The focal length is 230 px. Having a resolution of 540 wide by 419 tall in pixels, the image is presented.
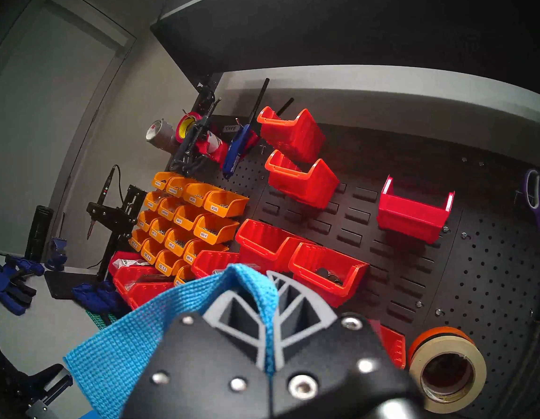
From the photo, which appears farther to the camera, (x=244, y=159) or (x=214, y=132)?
(x=214, y=132)

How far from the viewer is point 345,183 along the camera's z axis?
52.9 centimetres

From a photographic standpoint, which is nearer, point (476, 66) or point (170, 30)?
point (476, 66)

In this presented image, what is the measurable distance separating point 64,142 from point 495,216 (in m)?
2.61

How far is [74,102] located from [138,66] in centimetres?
63.0

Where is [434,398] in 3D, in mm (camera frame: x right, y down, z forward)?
(237, 272, 256)

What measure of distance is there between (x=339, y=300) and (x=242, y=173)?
47.6 centimetres

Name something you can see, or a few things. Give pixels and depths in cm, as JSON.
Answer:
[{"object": "tape roll", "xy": [445, 372], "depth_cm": 32.5}]

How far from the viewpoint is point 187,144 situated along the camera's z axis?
668 mm

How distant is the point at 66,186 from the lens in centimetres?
180.2

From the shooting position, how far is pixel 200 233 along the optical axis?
612mm

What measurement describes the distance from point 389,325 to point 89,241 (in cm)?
177.0

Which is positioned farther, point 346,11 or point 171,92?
point 171,92

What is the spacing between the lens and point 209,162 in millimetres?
787

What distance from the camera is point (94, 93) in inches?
68.41

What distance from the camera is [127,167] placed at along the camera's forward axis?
4.437ft

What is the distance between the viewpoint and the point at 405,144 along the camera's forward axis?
19.04 inches

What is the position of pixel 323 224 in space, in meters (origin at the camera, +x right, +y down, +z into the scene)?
(0.124, 0.034, 0.530)
